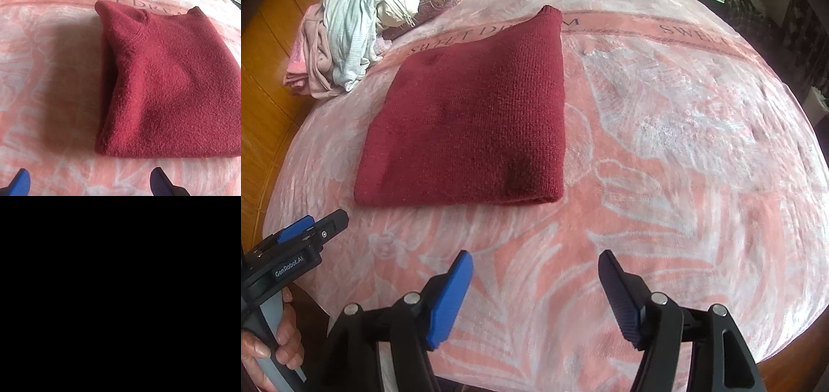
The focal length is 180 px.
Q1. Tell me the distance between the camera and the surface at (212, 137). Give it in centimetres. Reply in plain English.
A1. The depth is 17.9 centimetres.

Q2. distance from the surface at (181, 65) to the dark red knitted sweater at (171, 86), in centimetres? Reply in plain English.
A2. About 4.1 centimetres apart.

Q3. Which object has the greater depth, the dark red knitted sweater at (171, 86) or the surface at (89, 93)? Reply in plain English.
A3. The surface at (89, 93) lies farther out.

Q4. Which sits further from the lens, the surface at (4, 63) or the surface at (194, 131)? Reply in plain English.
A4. The surface at (4, 63), it's more distant.

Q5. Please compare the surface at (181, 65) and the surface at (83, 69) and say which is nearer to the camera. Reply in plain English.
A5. The surface at (181, 65) is in front.

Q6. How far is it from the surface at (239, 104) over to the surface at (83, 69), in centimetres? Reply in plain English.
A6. Estimated: 22.3 centimetres.

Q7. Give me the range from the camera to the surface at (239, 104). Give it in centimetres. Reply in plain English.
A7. Somewhere near 19.8 centimetres.

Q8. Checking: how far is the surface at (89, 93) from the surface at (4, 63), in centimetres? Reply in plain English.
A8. Roughly 15.4 centimetres.

